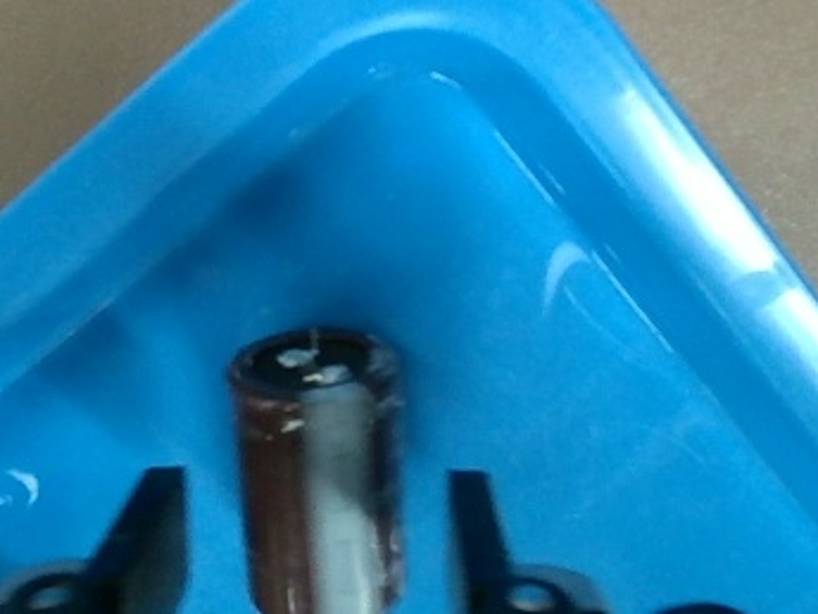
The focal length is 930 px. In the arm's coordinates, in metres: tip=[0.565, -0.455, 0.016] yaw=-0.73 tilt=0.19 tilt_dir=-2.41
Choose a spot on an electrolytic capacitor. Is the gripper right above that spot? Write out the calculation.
Electrolytic capacitor: pixel (315, 484)
Going straight down, the gripper lands at: (313, 551)
Gap right in the image ≈ 0.002 m
Gap up in the image ≈ 0.018 m
Image right, in the arm's axes = (cos(yaw), sin(yaw)) = (cos(-0.73), sin(-0.73)) = (0.745, -0.667)
Image up, in the arm's axes = (-sin(yaw), cos(yaw)) = (0.667, 0.745)
Move = gap right × image right + gap up × image up = 0.002 × (0.745, -0.667) + 0.018 × (0.667, 0.745) = (0.013, 0.012) m
Goal = tip + move = (0.565, -0.455) + (0.013, 0.012) = (0.578, -0.443) m
Distance to move = √(0.013² + 0.012²) = 0.018 m
Lined up (within 0.02 m)? 0.018 < 0.02, so yes
